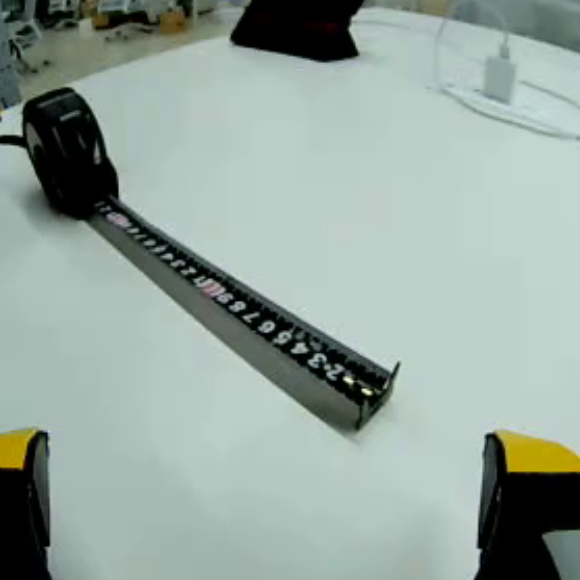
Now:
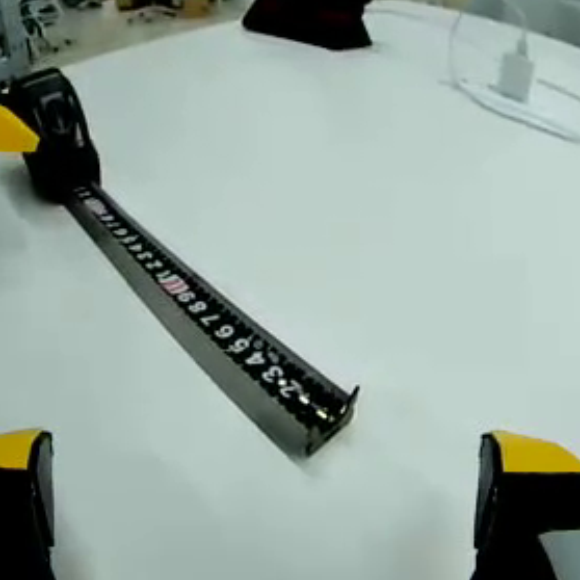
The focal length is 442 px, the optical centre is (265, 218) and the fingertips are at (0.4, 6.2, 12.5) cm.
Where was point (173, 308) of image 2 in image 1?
[214, 309]
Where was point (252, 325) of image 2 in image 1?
[292, 319]
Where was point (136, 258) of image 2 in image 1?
[169, 266]
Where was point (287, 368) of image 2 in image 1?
[330, 354]
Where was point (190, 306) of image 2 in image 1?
[230, 306]
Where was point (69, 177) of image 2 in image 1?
[90, 193]
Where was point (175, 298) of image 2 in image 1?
[215, 300]
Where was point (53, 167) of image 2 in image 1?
[73, 183]
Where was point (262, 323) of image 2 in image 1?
[300, 316]
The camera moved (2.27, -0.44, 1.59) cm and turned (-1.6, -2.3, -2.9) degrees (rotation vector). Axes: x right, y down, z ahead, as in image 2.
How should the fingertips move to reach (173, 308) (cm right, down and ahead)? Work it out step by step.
Same point in image 1: (214, 309)
Lens distortion: small
Without the rotation = (214, 309) rotated by (1.6, 2.3, 2.9) degrees = (228, 294)
Parallax in x = 228 − 173 = 55 px
Pixels from centre = 228 − 265 = -37 px
Depth = (focal length × move right − pixels from centre × move ahead) / parallax = (442 × 2.27 − (-37) × 1.59) / 55 = (1003.34 − (-58.83)) / 55 = 1062.17 / 55 = 19.3 cm
Right of the camera ≈ -4.1 cm
Down from the camera ≈ 4.1 cm
Offset = (right, down, depth) − fingertips = (-4.1, 4.1, 19.3) − (0.4, 6.2, 12.5) = (-4.5, -2.1, 6.8) cm
Between the fingers? no
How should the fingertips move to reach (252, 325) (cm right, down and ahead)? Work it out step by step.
Same point in image 1: (292, 319)
Lens distortion: small
Without the rotation = (292, 319) rotated by (1.6, 2.3, 2.9) degrees = (305, 308)
Parallax in x = 305 − 252 = 53 px
Pixels from centre = 305 − 265 = 40 px
Depth = (focal length × move right − pixels from centre × move ahead) / parallax = (442 × 2.27 − 40 × 1.59) / 53 = (1003.34 − 63.6) / 53 = 939.74 / 53 = 17.7 cm
Right of the camera = (x − centre x) × depth / focal length = (252 − 265) × 17.7 / 442 = -0.5 cm
Down from the camera = (y − centre y) × depth / focal length = (325 − 218) × 17.7 / 442 = 4.3 cm
Offset = (right, down, depth) − fingertips = (-0.5, 4.3, 17.7) − (0.4, 6.2, 12.5) = (-0.9, -1.9, 5.2) cm
Between the fingers? no
